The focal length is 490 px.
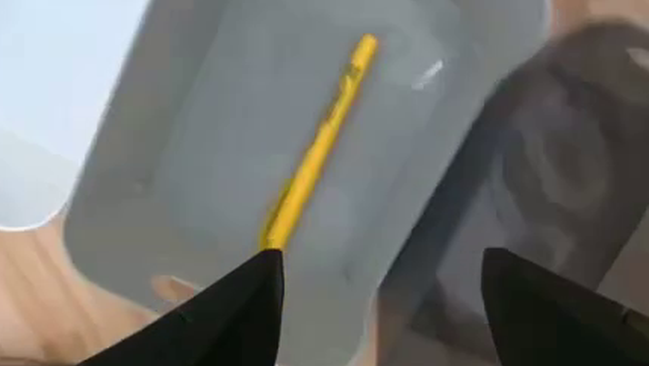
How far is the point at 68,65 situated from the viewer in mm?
265

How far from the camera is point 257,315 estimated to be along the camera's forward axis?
83 millimetres

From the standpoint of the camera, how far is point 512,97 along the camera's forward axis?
0.203 metres

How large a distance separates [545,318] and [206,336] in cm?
5.3

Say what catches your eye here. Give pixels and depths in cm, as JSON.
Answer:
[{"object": "yellow marker", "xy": [318, 161], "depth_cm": 26.7}, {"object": "grey tray", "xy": [182, 139], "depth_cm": 27.3}]

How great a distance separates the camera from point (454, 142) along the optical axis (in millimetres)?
223

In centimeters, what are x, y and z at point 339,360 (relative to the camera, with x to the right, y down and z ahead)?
(0.7, 8.0, 22.0)

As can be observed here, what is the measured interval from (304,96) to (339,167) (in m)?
0.044

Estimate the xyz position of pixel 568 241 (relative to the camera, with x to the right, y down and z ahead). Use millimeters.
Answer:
(145, 35, 285)

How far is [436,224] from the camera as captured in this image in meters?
0.228

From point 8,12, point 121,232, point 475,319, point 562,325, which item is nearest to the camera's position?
point 562,325

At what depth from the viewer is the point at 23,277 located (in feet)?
0.971

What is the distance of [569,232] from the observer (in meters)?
0.284

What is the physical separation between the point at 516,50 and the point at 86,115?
22.1cm

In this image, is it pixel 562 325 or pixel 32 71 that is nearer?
pixel 562 325

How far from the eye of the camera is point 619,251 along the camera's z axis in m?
0.285

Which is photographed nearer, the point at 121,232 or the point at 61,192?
the point at 61,192
